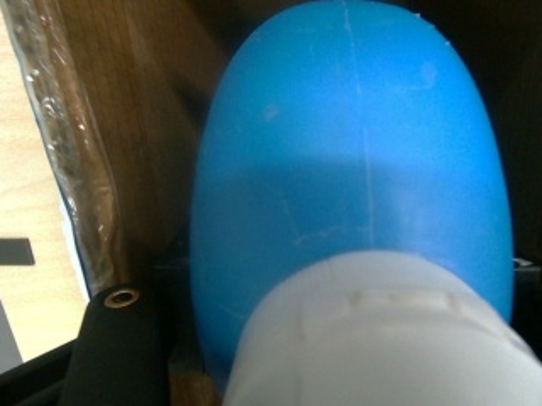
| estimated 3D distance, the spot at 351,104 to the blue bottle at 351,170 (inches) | 0.5 |
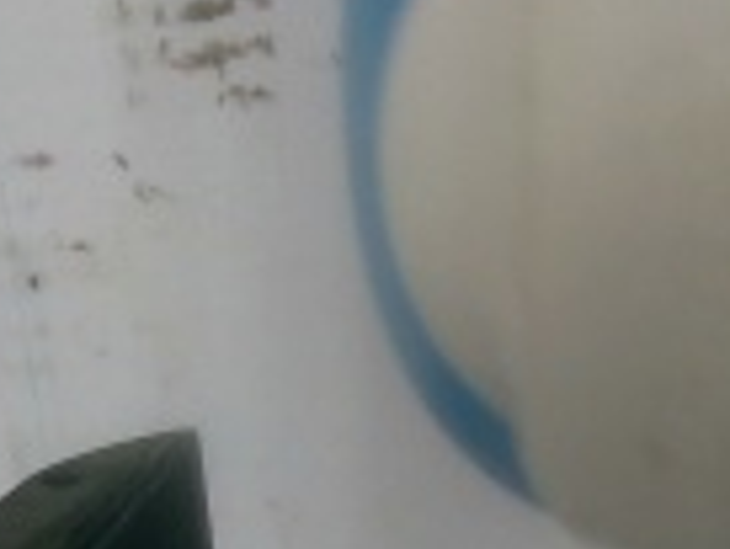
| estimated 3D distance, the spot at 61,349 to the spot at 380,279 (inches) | 3.6 |
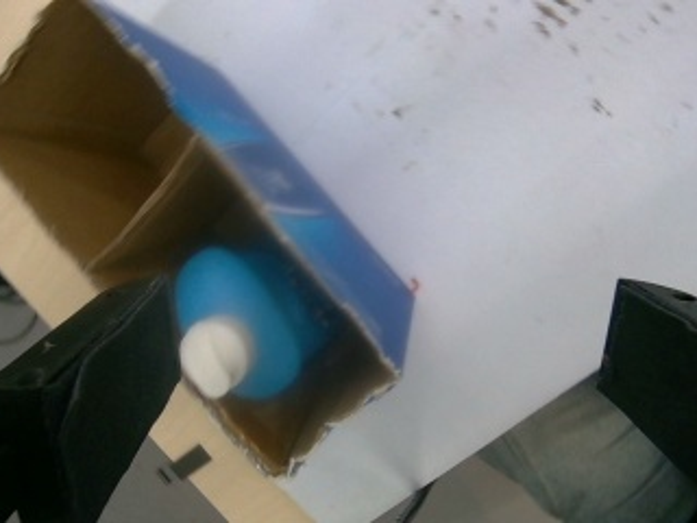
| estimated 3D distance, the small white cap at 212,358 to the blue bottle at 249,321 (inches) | 1.1 |
